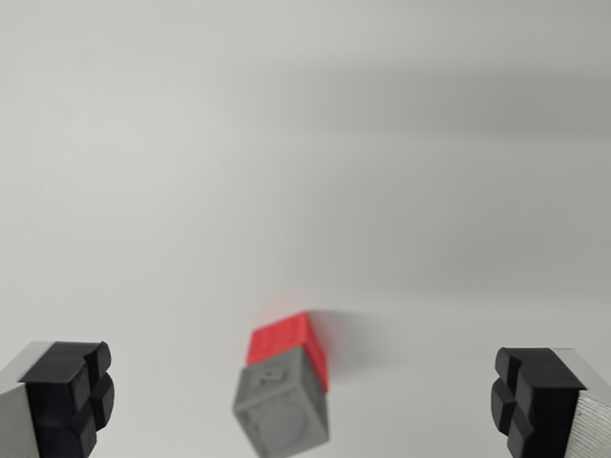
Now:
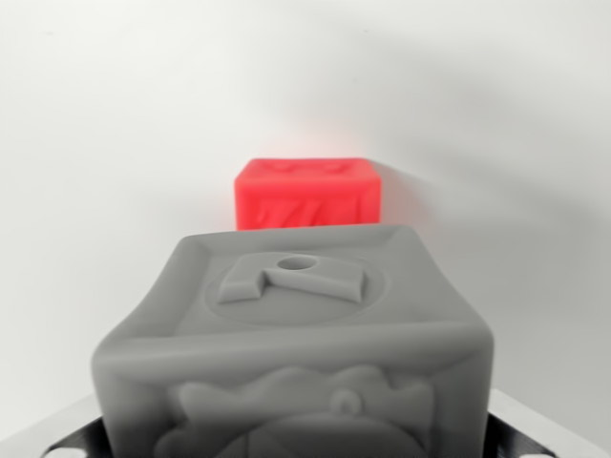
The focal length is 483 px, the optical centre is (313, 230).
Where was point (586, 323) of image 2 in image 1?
[453, 346]
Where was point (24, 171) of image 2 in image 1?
[151, 376]
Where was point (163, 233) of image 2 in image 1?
[225, 380]
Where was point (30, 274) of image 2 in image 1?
[170, 421]
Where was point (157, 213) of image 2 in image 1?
[218, 372]
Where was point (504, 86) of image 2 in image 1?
[354, 257]
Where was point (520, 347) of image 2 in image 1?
[426, 369]
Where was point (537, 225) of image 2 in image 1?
[403, 310]
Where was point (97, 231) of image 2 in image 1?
[194, 390]
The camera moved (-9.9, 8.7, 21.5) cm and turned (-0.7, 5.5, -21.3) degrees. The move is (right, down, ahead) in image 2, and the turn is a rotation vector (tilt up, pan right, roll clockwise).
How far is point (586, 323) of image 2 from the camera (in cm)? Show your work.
Same point in image 1: (453, 346)
Lens distortion: small
Corrected for the turn = (453, 346) rotated by (0.7, -5.5, 21.3) degrees = (356, 371)
Disparity in x = 356 - 586 = -230 px
Pixels from centre = 356 - 313 = 43 px
Depth = (focal length × move right - pixels from centre × move ahead) / disparity = (483 × (-9.9) - 43 × 21.5) / (-230) = (-4781.7 - 924.5) / (-230) = -5706.2 / (-230) = 24.8 cm
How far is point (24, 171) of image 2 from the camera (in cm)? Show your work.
Same point in image 1: (151, 376)
Lens distortion: small
Corrected for the turn = (151, 376) rotated by (0.7, -5.5, 21.3) degrees = (56, 296)
Disparity in y = 296 - 171 = 125 px
Pixels from centre = 296 - 230 = 66 px
Depth = (focal length × move down - pixels from centre × move ahead) / disparity = (483 × 8.7 - 66 × 21.5) / 125 = (4202.1 - 1419) / 125 = 2783.1 / 125 = 22.3 cm
